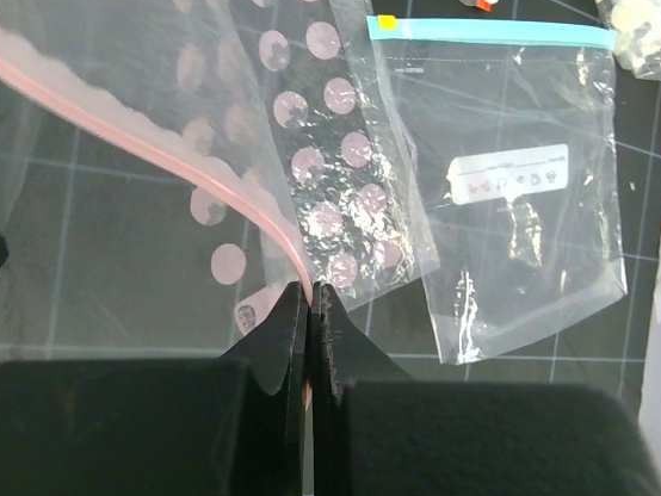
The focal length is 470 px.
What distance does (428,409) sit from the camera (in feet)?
0.11

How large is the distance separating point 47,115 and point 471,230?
1.044 feet

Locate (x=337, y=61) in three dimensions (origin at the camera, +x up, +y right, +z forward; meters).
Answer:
(0.135, 0.005, 0.334)

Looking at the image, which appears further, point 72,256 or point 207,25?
point 207,25

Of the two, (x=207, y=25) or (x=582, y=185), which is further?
(x=582, y=185)

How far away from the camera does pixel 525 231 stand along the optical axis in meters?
0.42

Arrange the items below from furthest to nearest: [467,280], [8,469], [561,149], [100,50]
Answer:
[561,149] > [467,280] > [100,50] > [8,469]

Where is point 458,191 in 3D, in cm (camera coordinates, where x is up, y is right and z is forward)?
(4.7, 10.5, 38.6)

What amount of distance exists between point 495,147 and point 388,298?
6.35 inches

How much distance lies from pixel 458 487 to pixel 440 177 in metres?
0.36

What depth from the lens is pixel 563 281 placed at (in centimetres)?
44.5

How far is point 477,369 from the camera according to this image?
16.11 inches

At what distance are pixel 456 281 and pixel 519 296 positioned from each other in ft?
0.24

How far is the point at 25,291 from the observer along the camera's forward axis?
0.863ft

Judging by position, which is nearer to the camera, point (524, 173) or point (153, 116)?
point (153, 116)

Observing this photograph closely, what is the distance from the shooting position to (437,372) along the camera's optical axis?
0.39m

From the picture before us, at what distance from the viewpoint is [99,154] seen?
0.27 metres

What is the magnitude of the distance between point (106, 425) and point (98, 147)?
11.08 inches

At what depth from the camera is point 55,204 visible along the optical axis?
266 mm

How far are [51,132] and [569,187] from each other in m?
0.42

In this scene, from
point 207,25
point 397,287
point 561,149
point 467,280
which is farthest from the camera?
point 561,149

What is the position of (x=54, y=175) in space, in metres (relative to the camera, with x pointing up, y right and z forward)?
(0.042, -0.161, 0.265)

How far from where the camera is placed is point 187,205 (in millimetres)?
298
